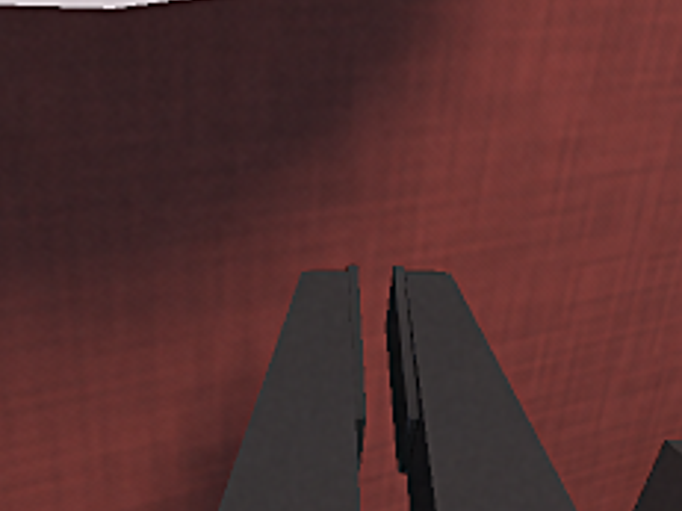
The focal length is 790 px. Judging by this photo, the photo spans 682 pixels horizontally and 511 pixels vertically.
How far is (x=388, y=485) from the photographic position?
0.597ft

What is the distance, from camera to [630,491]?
0.733 feet

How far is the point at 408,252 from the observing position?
0.505 feet

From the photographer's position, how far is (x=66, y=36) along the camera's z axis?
10.9 cm

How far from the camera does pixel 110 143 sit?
11.9 cm

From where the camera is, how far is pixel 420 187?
0.148m
